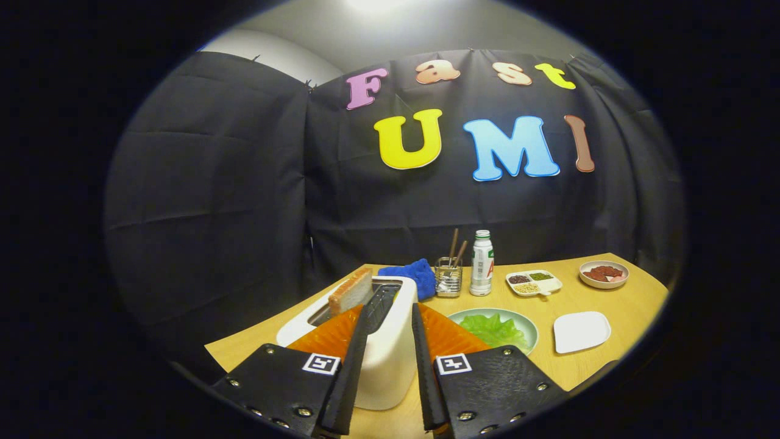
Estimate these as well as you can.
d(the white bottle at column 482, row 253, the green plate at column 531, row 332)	0.264 m
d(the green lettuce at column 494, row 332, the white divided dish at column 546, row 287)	0.284 m
